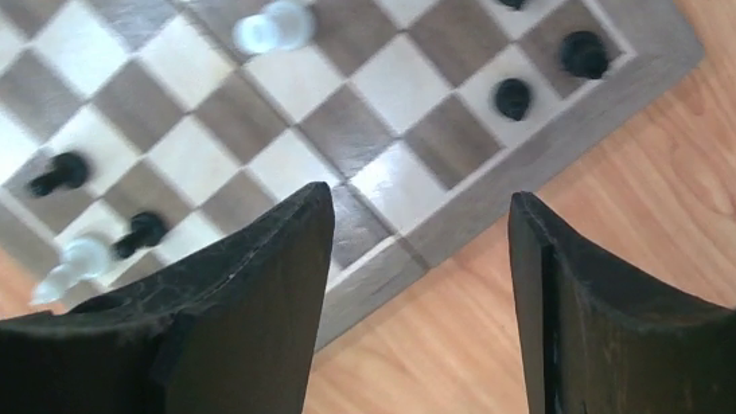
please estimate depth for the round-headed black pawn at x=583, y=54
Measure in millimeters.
210
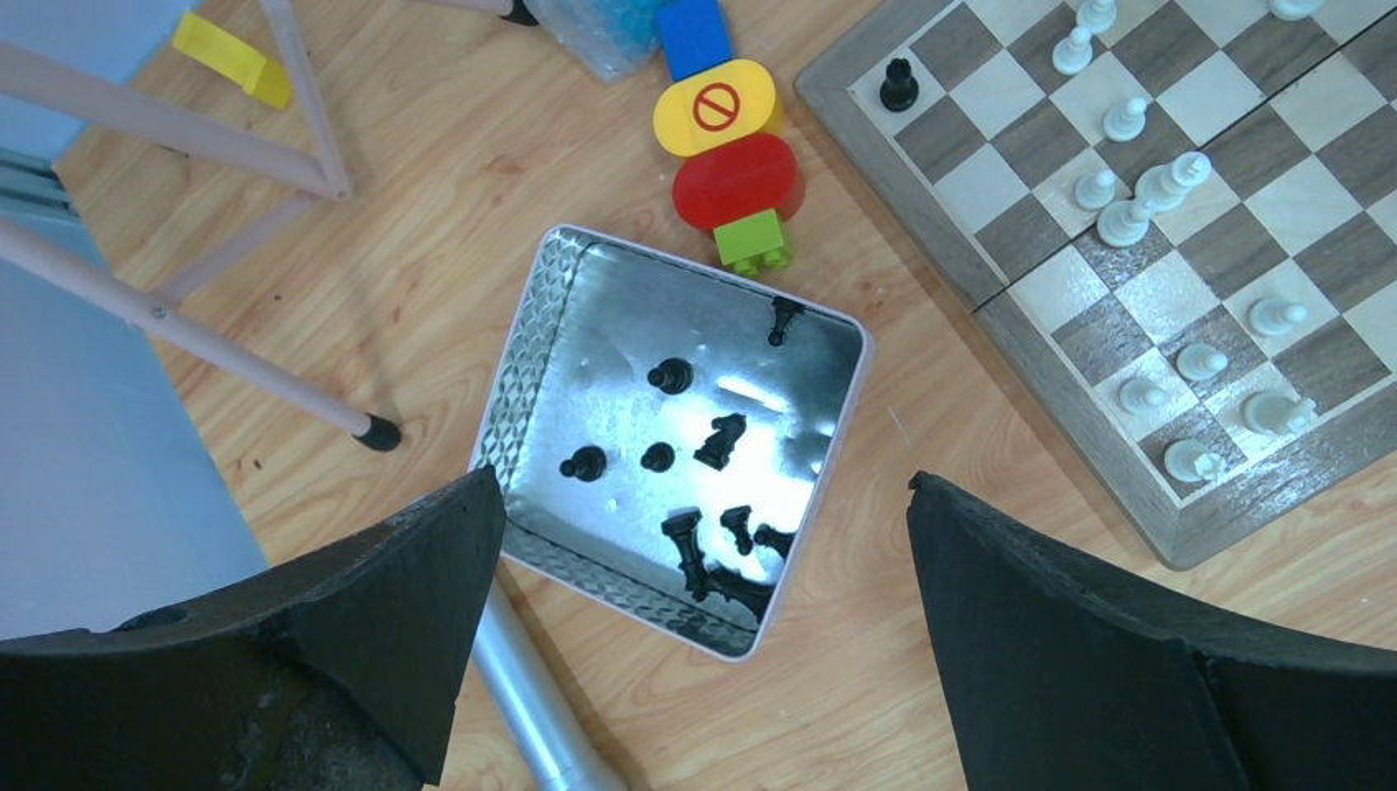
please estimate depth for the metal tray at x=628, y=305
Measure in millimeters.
394
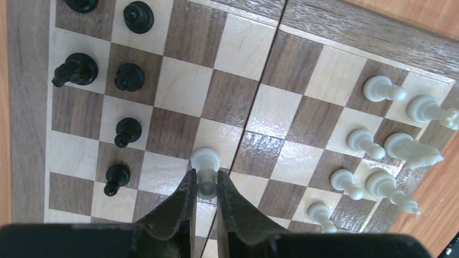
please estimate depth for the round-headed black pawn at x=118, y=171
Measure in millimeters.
168
